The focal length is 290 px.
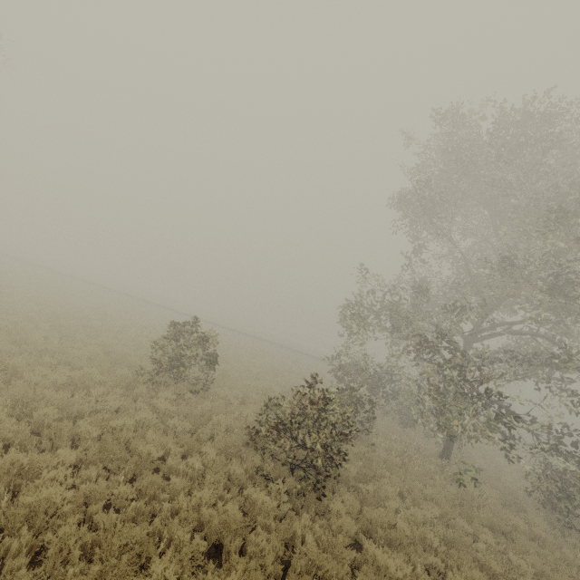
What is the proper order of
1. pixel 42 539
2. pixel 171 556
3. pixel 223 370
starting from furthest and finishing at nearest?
pixel 223 370 > pixel 171 556 > pixel 42 539

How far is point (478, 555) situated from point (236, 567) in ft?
23.1

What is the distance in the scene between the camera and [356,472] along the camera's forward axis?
1065 centimetres

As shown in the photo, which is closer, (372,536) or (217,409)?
(372,536)

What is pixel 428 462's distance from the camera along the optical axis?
14.3 metres

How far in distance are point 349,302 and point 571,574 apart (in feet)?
39.0

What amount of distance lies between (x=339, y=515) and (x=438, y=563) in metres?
2.51

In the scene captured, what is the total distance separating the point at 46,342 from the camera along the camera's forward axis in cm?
1239

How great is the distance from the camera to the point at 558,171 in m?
12.0

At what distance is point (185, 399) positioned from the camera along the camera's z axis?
1177 cm

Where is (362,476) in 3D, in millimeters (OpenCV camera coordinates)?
(2529, 6537, 10180)

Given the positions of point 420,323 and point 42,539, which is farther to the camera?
point 420,323

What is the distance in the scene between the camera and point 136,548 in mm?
4742

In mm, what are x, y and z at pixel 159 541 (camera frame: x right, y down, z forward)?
(-2485, 4773, 5504)

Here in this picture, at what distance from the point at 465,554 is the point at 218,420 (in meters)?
8.04

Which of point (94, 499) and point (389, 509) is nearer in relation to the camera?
point (94, 499)

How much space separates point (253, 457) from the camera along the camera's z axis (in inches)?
352

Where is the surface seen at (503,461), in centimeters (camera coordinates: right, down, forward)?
(1404, 1130, 1908)

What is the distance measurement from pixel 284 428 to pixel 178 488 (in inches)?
131

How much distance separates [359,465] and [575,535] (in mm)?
8844

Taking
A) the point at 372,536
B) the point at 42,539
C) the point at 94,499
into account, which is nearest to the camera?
the point at 42,539

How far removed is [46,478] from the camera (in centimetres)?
538

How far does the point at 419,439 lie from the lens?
57.4ft
